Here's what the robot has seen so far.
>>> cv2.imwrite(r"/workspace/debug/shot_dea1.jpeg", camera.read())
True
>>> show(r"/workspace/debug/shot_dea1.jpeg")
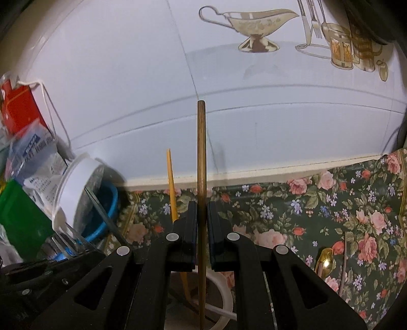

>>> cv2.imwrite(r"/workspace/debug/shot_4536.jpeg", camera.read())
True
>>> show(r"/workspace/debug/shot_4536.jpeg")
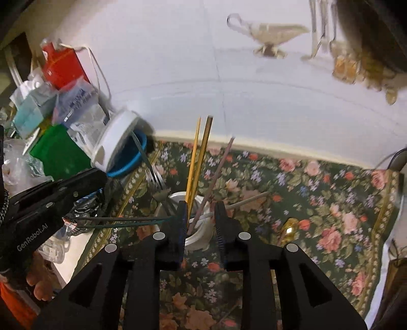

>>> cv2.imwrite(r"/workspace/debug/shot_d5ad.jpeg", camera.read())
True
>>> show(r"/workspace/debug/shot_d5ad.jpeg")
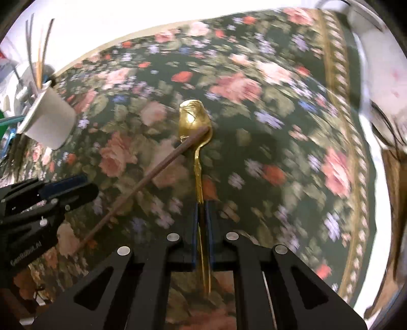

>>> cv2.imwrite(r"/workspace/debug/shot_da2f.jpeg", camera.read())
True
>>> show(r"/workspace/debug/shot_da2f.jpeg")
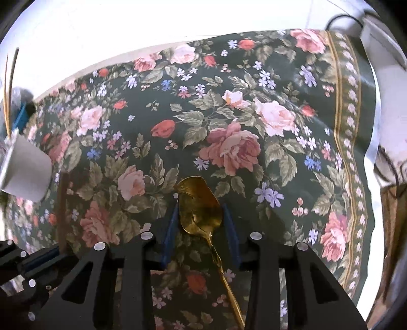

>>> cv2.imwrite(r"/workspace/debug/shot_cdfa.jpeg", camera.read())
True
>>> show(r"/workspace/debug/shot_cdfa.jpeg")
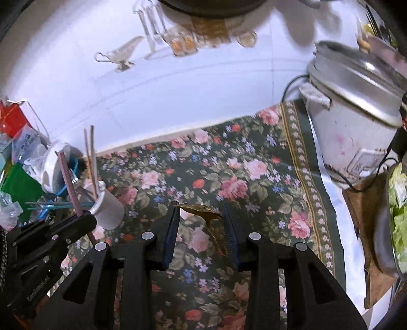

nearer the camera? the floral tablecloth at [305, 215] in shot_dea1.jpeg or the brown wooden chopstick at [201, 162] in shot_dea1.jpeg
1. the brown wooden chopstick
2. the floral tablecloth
1
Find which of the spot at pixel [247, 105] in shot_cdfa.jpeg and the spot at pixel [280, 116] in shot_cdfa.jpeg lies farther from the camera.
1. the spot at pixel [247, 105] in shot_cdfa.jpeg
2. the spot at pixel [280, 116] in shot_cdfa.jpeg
1
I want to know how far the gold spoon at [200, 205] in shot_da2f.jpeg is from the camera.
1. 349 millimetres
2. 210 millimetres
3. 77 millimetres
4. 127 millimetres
4
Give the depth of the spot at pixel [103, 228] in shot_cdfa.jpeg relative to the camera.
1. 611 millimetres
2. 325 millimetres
2
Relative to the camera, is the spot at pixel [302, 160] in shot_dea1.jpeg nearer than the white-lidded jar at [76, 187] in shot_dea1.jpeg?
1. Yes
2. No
2
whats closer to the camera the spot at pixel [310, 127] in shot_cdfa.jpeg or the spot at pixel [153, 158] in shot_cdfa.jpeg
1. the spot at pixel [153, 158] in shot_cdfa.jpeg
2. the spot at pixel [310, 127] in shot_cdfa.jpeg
2
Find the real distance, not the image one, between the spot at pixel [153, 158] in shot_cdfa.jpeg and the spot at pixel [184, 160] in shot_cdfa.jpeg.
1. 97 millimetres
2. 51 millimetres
1
